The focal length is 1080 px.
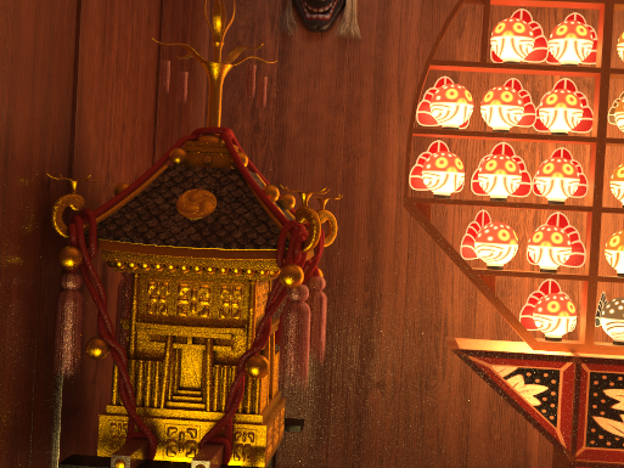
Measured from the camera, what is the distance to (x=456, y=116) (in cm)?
343

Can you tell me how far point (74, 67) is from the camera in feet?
8.23

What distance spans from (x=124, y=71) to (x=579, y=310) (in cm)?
199

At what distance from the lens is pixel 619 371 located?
3262 millimetres

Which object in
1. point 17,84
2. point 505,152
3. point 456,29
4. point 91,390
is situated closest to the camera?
point 17,84

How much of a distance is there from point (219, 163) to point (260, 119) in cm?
159

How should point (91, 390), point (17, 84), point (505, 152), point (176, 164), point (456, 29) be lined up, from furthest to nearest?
1. point (456, 29)
2. point (505, 152)
3. point (91, 390)
4. point (176, 164)
5. point (17, 84)

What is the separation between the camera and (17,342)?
223 centimetres

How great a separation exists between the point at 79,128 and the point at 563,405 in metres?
1.70

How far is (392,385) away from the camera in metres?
4.07

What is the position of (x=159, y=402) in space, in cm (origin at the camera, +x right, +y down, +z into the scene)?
(-34, 38, 244)

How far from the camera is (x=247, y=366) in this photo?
2.33m

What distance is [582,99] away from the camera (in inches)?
138

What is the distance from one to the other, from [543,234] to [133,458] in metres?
1.67

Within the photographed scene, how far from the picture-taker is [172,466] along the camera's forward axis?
91.1 inches

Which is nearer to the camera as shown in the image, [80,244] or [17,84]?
[17,84]

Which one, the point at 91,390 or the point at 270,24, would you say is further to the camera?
the point at 270,24

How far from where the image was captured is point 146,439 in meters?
2.38

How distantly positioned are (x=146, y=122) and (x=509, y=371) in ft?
4.38

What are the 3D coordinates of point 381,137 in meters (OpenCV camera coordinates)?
(0.26, -0.36, 4.07)

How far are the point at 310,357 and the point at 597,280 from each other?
1098mm

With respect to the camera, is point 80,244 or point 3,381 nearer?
point 3,381

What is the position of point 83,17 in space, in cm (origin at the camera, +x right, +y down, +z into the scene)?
(-53, -50, 252)
